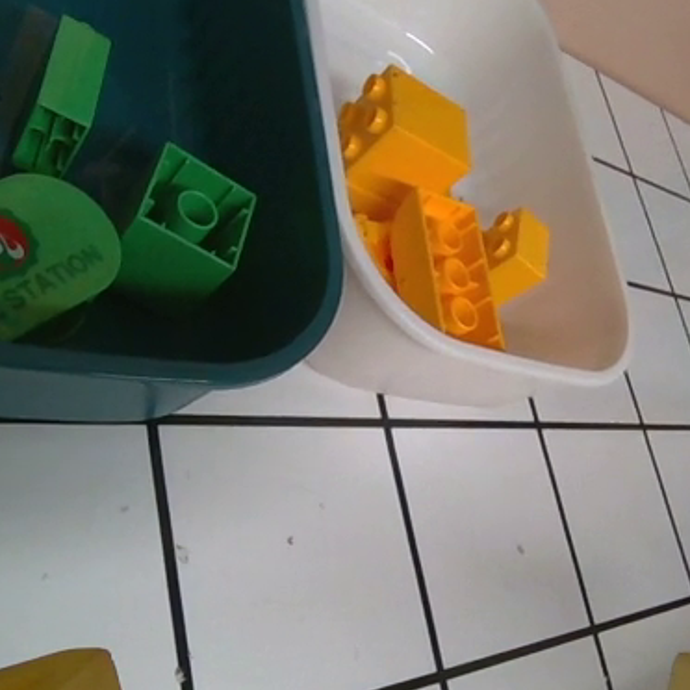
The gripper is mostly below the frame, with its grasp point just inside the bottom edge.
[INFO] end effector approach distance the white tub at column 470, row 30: 37.5 centimeters
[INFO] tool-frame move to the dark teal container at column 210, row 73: left by 6.9 centimeters, up by 6.7 centimeters, forward by 24.1 centimeters
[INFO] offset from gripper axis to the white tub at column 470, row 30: right by 4.4 centimeters, up by 8.5 centimeters
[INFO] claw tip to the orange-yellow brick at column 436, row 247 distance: 20.5 centimeters
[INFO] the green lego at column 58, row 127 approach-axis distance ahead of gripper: 16.8 centimeters
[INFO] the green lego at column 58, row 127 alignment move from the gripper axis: left by 10.1 centimeters, up by 5.4 centimeters
